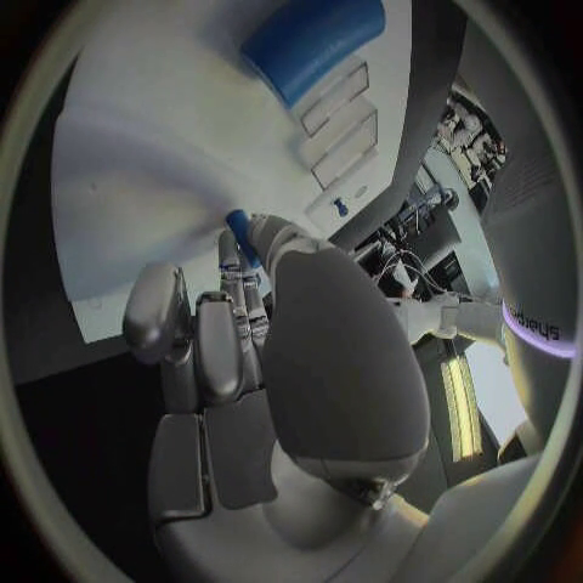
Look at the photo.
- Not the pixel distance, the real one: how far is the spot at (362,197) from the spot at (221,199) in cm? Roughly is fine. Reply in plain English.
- Estimated: 23 cm.
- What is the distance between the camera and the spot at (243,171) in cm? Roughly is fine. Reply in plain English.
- It's roughly 10 cm from the lens.
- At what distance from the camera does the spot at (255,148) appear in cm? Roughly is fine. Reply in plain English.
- About 9 cm from the camera.
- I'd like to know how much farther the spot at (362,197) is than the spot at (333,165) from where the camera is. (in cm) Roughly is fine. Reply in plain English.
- Around 12 cm deeper.
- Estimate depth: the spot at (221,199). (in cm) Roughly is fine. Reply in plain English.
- It's 11 cm away.
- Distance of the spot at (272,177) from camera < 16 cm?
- yes
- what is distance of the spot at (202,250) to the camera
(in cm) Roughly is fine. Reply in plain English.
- I'd estimate 13 cm.
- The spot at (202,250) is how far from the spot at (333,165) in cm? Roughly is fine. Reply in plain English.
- Around 13 cm, point to point.
